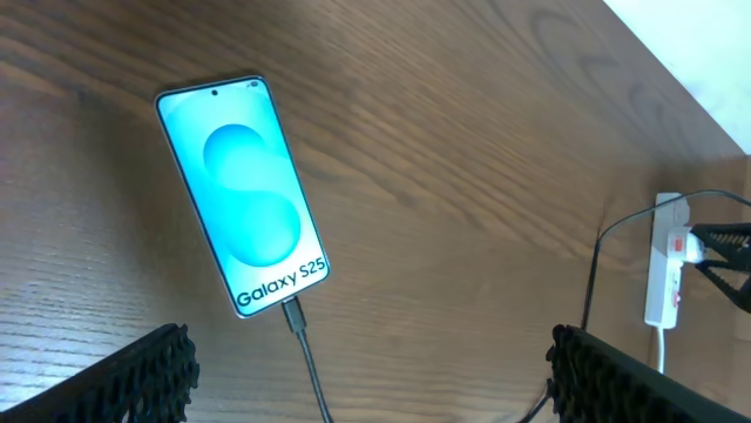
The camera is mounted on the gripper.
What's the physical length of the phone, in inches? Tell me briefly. Estimated 5.7 inches.
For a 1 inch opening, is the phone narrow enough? nope
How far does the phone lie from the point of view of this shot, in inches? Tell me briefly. I'd say 9.3 inches.
